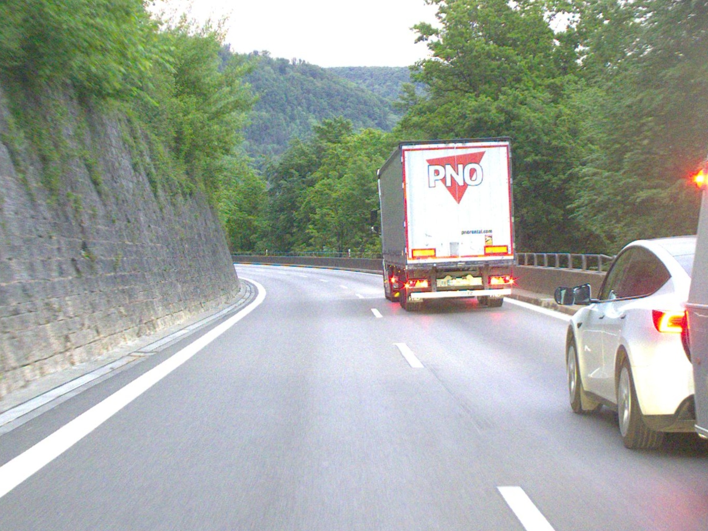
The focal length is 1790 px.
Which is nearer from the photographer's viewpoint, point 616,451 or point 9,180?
point 616,451

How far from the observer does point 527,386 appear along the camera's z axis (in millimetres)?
20805

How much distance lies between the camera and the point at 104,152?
32.8 metres

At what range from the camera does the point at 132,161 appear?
1519 inches

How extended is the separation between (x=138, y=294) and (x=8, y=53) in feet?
27.4

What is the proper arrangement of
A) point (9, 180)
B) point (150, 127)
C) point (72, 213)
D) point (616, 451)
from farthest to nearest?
point (150, 127), point (72, 213), point (9, 180), point (616, 451)

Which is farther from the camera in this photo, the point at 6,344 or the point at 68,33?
the point at 68,33

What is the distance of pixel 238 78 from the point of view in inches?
2345

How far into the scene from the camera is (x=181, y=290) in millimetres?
40735

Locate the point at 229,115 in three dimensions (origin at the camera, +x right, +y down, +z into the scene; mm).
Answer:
(-4211, -5030, 60712)

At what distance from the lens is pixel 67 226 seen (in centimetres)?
2661

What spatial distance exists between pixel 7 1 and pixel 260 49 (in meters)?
36.8

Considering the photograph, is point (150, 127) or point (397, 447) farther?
point (150, 127)

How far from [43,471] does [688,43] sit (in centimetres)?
5315

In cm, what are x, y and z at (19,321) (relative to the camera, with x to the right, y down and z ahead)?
(-387, 65, 2075)

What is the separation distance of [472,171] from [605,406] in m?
25.7

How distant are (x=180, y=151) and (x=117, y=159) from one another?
1404 cm

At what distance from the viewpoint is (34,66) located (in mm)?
25010

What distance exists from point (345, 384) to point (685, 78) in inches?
1745

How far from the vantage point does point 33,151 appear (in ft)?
81.2

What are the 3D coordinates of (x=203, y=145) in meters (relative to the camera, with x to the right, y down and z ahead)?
(-4.61, -3.63, 55.01)

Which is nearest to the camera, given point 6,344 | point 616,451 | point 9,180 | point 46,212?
point 616,451

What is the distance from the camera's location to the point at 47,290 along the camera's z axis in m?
23.2
